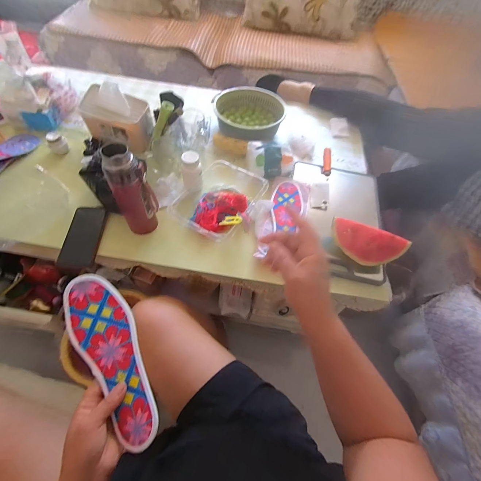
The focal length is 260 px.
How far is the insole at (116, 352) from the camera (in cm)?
37.2
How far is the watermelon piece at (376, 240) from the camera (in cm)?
57.8
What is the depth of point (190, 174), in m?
0.639
